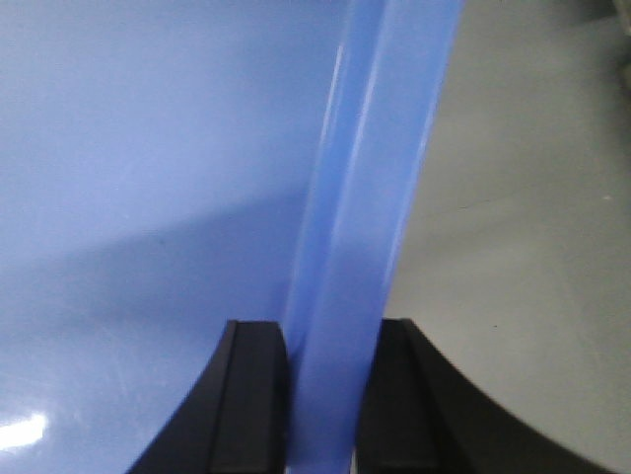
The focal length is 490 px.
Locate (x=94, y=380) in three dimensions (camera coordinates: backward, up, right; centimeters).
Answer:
(-16.9, -5.6, -7.6)

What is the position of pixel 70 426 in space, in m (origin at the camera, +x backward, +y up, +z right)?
(-0.166, -0.070, -0.083)

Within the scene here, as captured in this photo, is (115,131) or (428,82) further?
(115,131)

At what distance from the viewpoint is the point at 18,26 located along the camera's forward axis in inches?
6.40

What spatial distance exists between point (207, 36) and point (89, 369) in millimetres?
124

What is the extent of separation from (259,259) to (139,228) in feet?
0.142

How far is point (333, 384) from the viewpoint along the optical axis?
0.309 feet

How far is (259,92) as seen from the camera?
17.0 cm

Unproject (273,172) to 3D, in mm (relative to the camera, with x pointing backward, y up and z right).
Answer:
(-170, 17, -14)

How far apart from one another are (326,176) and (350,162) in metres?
0.060

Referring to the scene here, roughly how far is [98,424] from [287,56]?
144 mm

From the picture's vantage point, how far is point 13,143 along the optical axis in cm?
16.4

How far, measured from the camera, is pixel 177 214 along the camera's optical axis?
17.1 centimetres

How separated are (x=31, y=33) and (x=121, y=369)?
118 millimetres

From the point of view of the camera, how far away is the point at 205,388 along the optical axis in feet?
0.277

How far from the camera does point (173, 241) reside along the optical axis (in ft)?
0.560

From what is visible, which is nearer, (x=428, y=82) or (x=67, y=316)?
(x=428, y=82)

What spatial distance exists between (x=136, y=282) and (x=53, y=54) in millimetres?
82

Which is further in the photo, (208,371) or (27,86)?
(27,86)

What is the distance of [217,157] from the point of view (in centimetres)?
17.0

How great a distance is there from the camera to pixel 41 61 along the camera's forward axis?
164 mm
